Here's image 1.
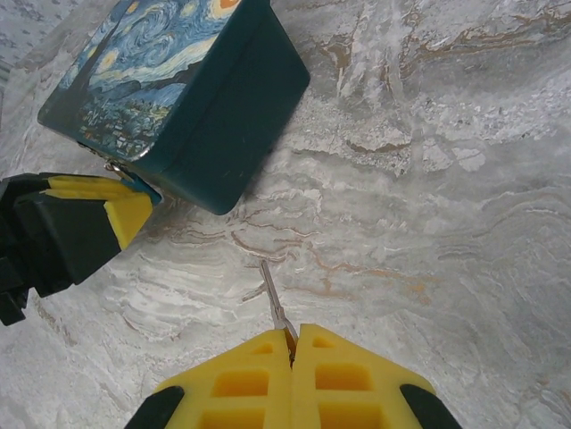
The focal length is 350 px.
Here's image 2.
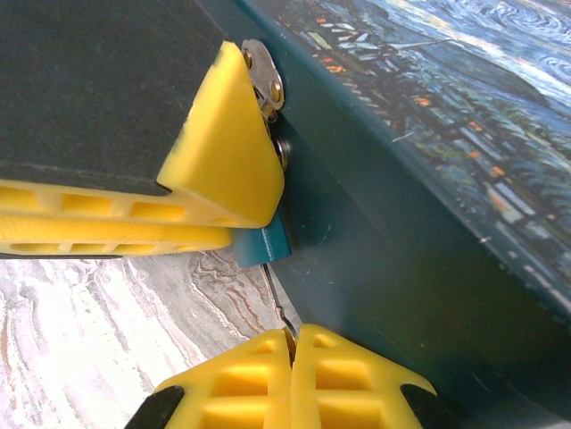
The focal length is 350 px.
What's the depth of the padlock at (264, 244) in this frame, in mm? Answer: 93 mm
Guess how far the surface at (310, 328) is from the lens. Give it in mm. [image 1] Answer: 90 mm
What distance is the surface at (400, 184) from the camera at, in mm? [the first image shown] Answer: 195 mm
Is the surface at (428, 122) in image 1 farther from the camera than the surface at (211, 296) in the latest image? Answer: Yes
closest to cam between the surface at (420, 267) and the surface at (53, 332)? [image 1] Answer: The surface at (420, 267)
